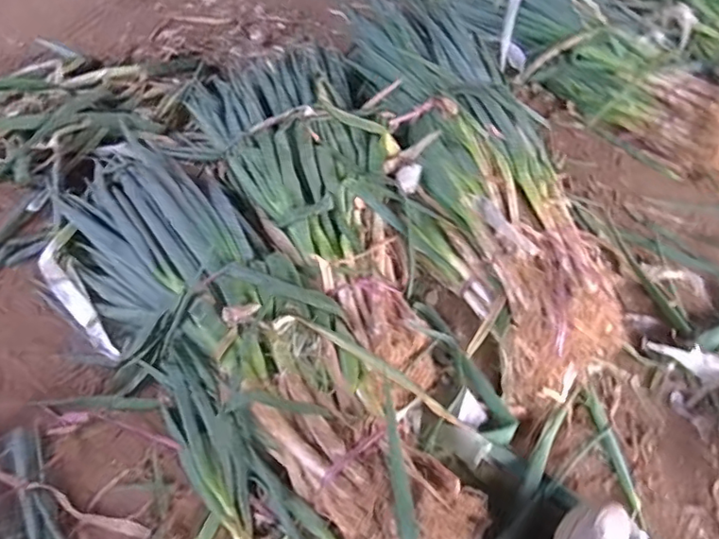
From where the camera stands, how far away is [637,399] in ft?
3.413

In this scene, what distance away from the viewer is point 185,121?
5.185 feet

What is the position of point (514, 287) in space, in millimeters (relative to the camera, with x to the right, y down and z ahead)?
(286, 34, 1022)

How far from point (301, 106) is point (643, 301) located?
900 millimetres

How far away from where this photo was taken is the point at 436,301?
1160mm

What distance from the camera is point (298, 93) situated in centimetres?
135.8

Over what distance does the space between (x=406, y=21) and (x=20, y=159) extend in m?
1.003

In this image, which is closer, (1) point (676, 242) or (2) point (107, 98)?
(1) point (676, 242)

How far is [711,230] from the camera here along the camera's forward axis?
1.368 metres

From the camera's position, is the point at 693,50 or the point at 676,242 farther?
the point at 693,50

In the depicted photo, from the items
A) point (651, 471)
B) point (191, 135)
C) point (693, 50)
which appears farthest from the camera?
point (693, 50)

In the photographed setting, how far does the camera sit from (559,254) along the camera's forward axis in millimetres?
1026

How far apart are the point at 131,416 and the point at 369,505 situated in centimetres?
44.6

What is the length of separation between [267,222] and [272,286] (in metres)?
0.214

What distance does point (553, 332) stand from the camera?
0.984 meters

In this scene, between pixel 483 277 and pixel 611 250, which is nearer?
pixel 483 277

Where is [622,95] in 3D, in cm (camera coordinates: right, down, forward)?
(78.1, -51.5, 162.9)

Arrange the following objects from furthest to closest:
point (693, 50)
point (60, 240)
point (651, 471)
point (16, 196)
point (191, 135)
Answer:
point (693, 50) > point (191, 135) > point (16, 196) > point (60, 240) > point (651, 471)

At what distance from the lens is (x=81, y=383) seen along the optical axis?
3.267 ft

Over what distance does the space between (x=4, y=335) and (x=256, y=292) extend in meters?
0.493

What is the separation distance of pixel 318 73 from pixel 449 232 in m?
0.557

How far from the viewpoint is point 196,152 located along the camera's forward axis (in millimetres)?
1428

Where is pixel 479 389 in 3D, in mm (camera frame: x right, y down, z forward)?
(218, 217, 1010)
